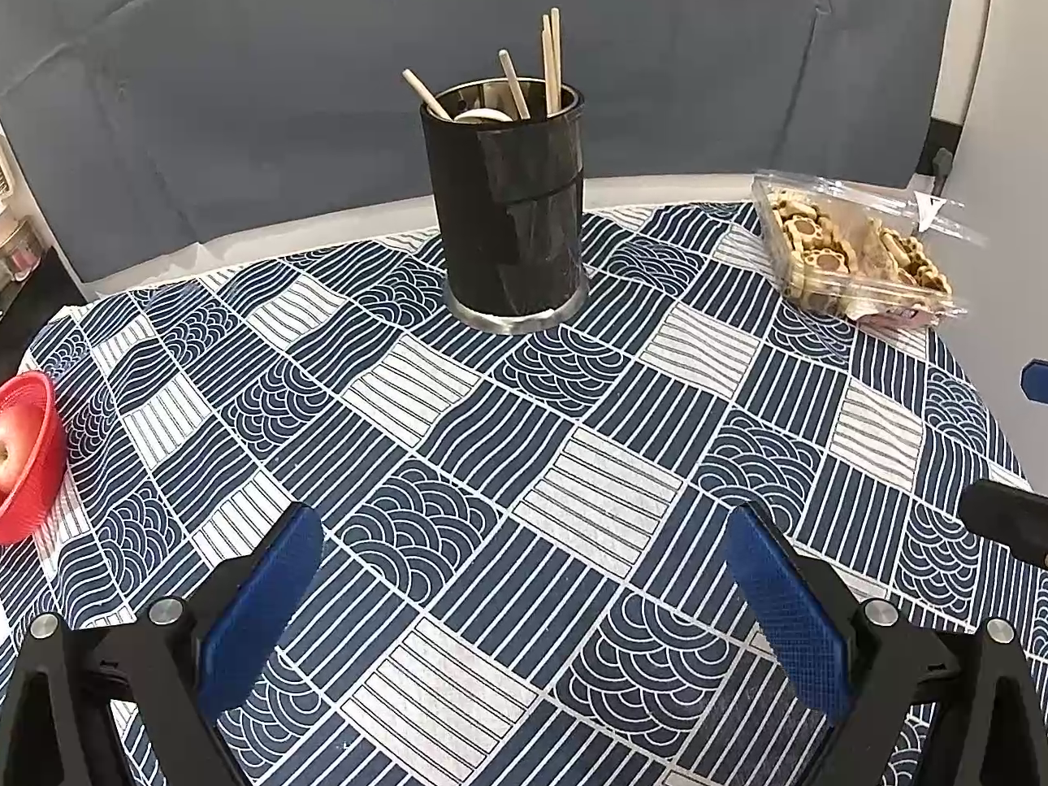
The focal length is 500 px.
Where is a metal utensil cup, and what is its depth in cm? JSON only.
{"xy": [506, 184], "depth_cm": 28.4}
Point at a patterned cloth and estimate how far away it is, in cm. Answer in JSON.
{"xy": [524, 679], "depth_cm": 21.1}
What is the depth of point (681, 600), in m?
0.233
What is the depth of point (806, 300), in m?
0.362
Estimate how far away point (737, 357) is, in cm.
34.3
